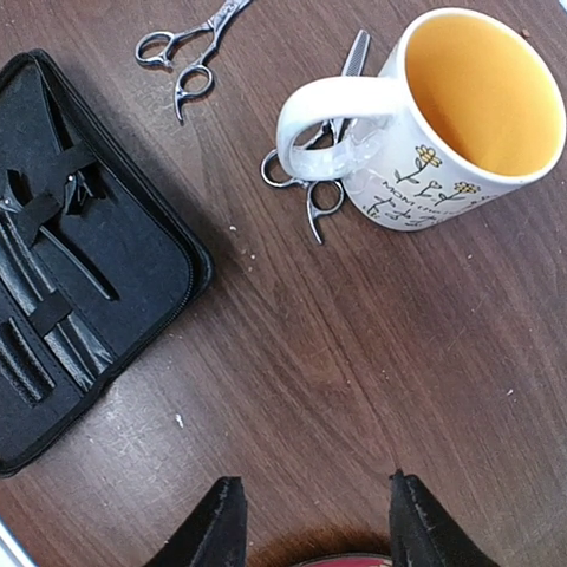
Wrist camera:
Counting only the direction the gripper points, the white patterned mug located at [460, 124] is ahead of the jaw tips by one hundred eighty-four millimetres.
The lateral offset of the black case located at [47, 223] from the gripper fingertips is one hundred sixty-five millimetres left.
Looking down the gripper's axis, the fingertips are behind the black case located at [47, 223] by one hundred forty-two millimetres.
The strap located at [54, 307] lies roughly two hundred seven millimetres from the fingertips.
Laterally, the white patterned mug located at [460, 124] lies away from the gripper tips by ninety millimetres right.
